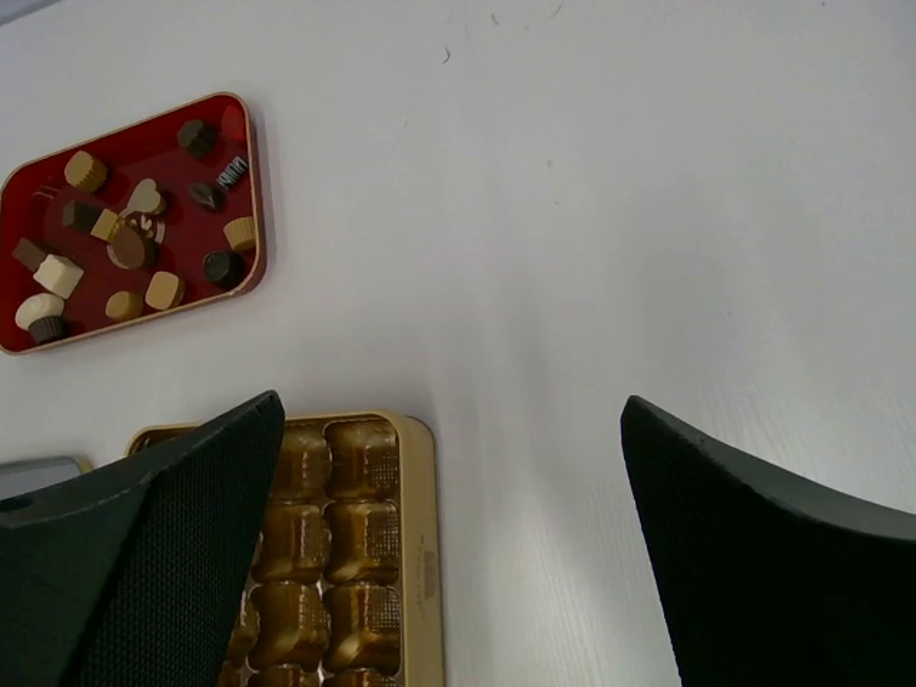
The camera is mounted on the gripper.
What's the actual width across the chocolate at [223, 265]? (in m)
0.028 m

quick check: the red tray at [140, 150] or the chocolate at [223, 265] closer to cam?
the chocolate

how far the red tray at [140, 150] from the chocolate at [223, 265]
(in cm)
15.0 cm

